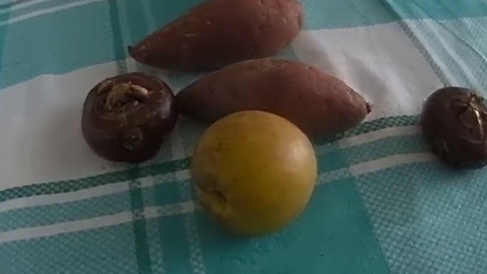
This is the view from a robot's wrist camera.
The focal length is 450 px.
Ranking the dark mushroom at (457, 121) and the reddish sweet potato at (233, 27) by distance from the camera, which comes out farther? The reddish sweet potato.
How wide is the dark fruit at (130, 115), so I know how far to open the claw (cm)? About 4.3 centimeters.
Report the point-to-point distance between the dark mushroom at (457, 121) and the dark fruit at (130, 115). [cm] About 15.4 centimeters.
